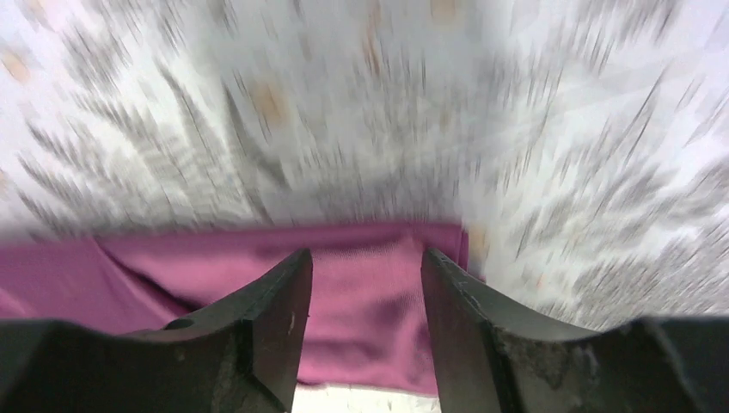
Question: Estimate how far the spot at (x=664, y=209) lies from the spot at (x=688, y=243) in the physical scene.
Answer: Approximately 2.1 cm

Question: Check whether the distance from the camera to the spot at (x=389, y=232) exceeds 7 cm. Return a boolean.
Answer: True

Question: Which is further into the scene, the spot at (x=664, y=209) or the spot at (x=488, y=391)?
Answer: The spot at (x=664, y=209)

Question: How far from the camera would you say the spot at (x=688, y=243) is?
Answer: Approximately 16.1 cm

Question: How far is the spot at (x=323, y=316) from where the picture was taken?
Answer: Approximately 17.7 cm

